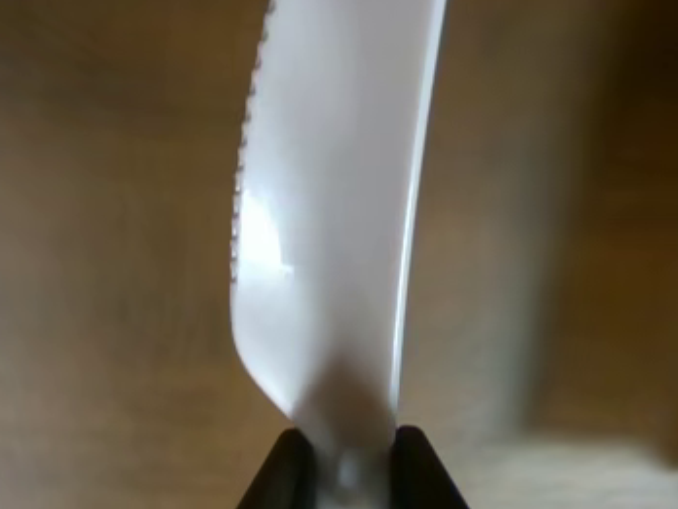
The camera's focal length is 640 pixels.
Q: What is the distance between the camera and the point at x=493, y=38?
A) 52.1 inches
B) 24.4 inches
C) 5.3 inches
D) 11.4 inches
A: C
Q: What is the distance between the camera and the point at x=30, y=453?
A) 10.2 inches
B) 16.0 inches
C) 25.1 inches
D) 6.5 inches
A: D
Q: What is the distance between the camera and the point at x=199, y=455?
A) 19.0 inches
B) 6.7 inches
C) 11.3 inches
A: B
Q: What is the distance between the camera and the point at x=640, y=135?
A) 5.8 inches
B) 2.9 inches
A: A
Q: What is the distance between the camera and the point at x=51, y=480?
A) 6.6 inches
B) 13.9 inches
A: A
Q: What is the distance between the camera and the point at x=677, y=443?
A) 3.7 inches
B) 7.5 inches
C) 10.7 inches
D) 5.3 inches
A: B
